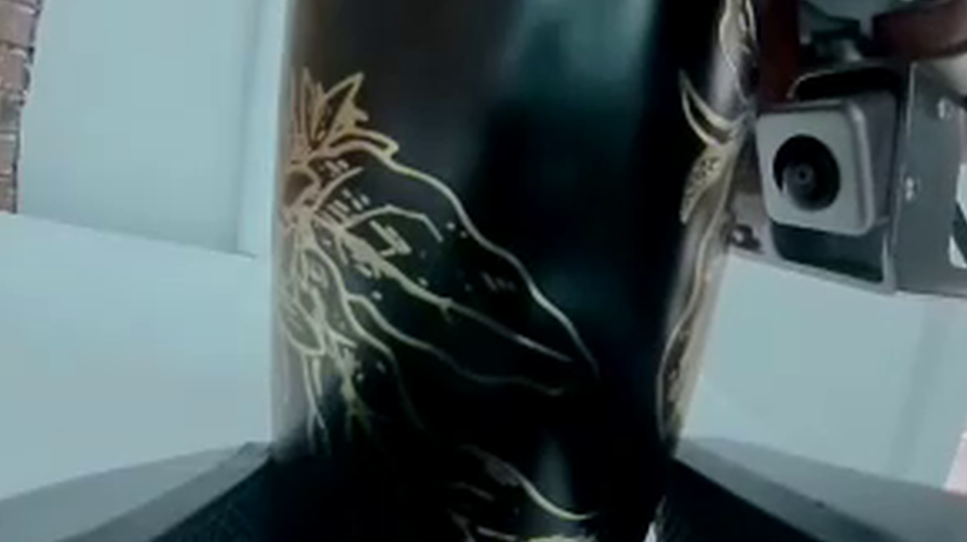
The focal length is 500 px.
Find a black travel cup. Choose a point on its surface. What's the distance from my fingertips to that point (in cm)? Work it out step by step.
Where the fingertips would meet: pixel (497, 433), depth: about 11.0 cm
Black travel cup: pixel (523, 8), depth: about 6.6 cm
Ahead = object depth - fingertip depth = 6.6 - 11.0 = -4.4 cm
Right of the fingertips: about 0.0 cm
Down from the fingertips: about -8.0 cm
Total distance = sqrt(ahead^2 + right^2 + down^2) = sqrt((-4.4)^2 + 0.0^2 + (-8.0)^2) = 9.1 cm
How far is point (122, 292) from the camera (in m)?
0.462
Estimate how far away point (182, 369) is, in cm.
45.1
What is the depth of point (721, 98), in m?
0.073
